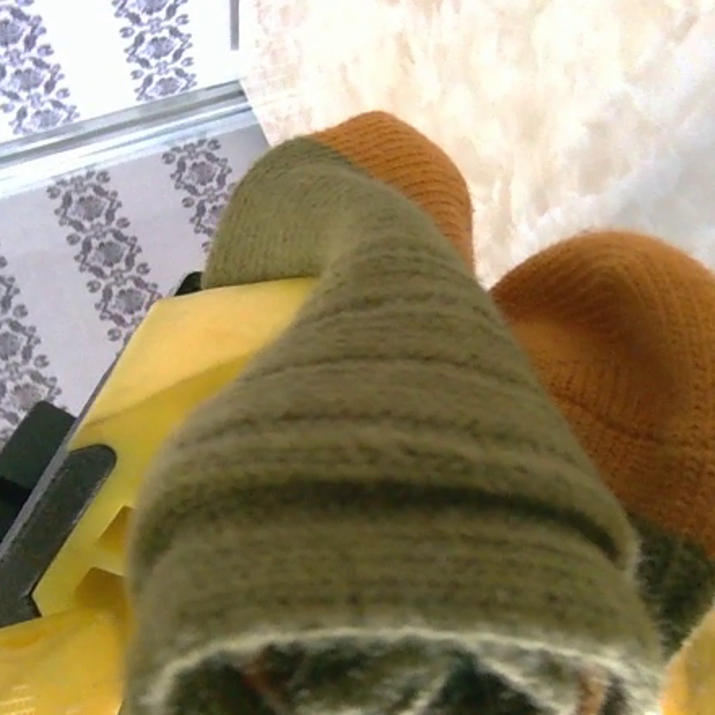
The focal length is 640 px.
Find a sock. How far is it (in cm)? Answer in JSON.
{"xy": [384, 553], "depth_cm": 4.6}
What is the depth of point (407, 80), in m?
0.374
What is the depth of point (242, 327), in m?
0.092
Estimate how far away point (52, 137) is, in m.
0.695
